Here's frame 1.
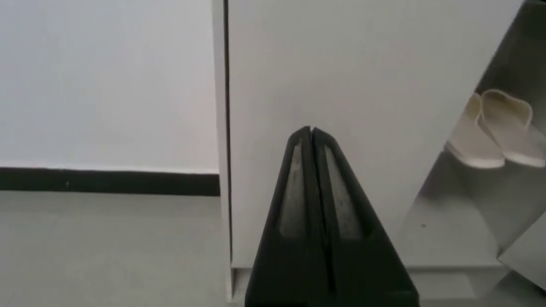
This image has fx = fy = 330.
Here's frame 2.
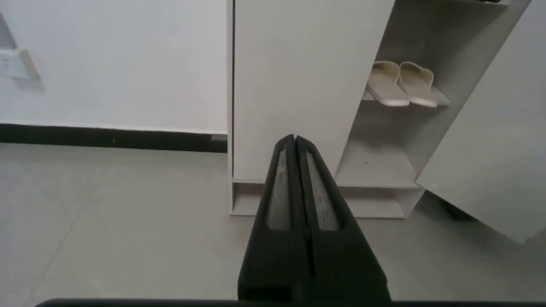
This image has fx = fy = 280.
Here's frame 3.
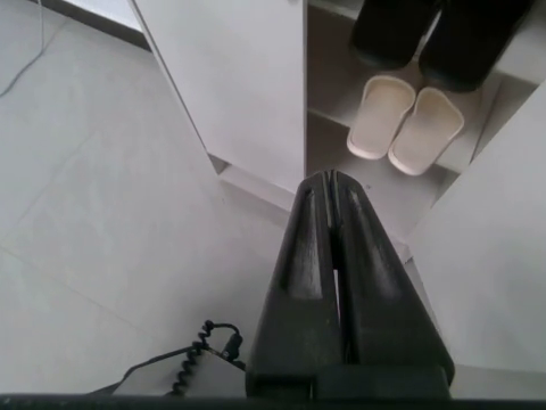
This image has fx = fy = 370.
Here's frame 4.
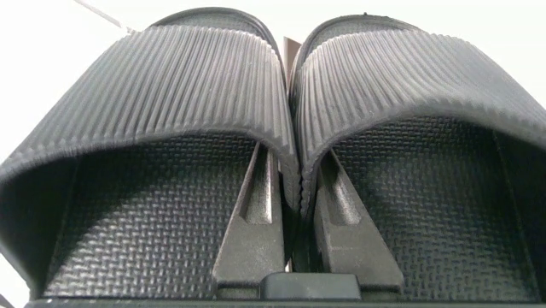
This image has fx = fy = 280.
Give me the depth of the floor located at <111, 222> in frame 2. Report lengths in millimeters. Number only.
624

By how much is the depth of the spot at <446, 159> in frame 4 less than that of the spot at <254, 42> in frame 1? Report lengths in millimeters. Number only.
107

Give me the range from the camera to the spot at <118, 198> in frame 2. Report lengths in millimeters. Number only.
669

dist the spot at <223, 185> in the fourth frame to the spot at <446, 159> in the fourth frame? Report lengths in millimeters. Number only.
102

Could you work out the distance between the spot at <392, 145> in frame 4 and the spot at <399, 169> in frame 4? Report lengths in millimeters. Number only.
12

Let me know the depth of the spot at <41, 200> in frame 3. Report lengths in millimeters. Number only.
964

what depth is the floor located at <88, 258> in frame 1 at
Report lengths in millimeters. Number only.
576

